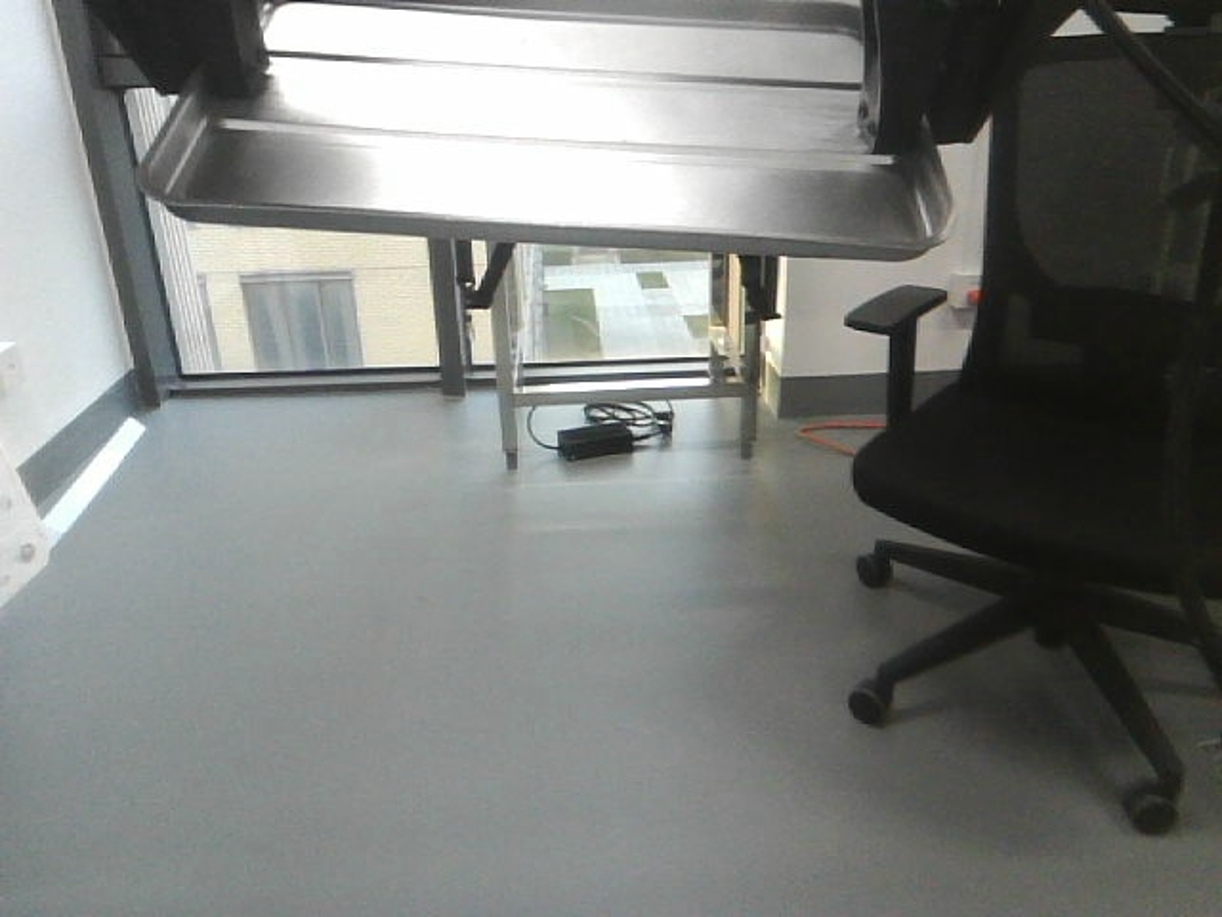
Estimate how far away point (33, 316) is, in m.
2.14
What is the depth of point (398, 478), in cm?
221.3
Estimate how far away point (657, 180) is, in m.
0.29
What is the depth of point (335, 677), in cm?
153.7
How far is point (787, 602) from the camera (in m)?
1.68
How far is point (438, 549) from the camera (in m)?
1.89
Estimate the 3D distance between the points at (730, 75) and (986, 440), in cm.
114.1
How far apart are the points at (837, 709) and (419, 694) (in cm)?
65.3
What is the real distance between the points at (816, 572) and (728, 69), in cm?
149.9
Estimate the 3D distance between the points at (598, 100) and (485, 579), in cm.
152.2
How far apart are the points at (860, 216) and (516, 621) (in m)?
1.45
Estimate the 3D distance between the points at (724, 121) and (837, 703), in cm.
126.7
